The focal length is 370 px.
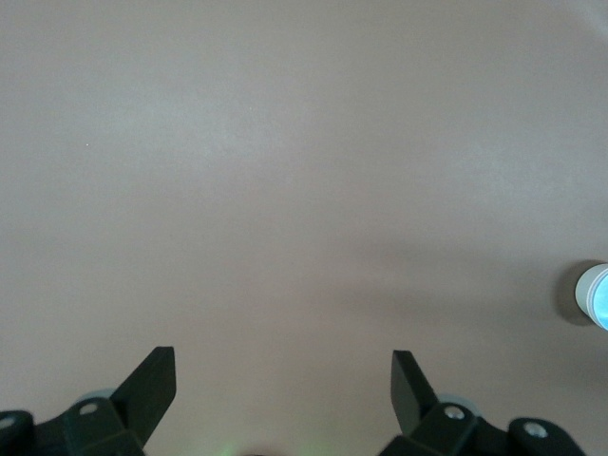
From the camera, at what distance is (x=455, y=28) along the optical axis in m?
0.60

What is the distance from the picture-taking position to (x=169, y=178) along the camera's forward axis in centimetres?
63.2

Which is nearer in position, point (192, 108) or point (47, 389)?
point (192, 108)

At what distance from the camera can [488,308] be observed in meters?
0.65

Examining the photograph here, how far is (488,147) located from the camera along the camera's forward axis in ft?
2.04

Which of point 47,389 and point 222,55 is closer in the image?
point 222,55

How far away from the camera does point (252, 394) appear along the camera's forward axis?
0.68 m

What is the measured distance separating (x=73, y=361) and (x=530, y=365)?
2.748 ft

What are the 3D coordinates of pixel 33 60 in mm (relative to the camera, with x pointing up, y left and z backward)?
(287, 457, -611)

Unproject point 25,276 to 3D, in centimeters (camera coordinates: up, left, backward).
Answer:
(-8.0, 50.6, -65.5)

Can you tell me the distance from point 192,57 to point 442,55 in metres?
0.41

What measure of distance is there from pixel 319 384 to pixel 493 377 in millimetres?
318

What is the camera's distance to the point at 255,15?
1.970 ft

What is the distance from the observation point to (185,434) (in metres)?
0.69

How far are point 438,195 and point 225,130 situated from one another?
0.38m

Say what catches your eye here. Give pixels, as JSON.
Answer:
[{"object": "blue bowl", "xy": [595, 295]}]

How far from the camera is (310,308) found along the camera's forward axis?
2.155 feet

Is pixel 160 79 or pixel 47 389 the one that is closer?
pixel 160 79
